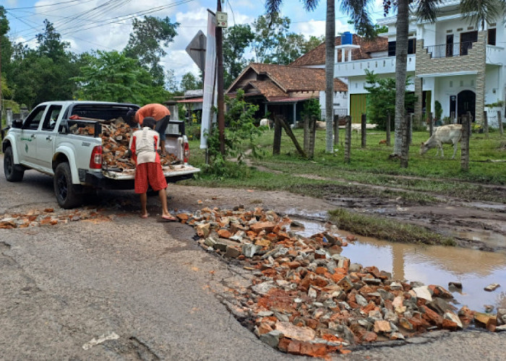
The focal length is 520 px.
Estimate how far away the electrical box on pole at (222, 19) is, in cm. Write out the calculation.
Edge pixels: (222, 11), (222, 28)
Physical span ≈ 36.5 cm
Span in pixels = 28 − 11 = 17 px
Depth = focal length × physical span / span in pixels = 520 × 36.5 / 17 = 1116.5 cm
